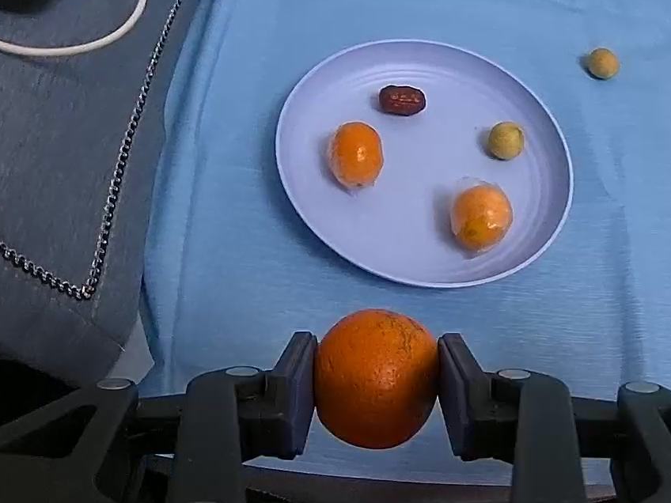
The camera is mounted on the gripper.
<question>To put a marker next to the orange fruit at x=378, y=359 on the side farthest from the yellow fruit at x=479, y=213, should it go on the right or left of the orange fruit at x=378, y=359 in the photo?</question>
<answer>left</answer>
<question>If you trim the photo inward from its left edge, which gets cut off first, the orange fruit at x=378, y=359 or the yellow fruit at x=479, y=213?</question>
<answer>the orange fruit</answer>
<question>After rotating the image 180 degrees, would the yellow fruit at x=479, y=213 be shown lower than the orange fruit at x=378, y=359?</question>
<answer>yes</answer>
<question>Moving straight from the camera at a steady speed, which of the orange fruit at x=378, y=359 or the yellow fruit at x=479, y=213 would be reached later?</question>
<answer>the yellow fruit</answer>
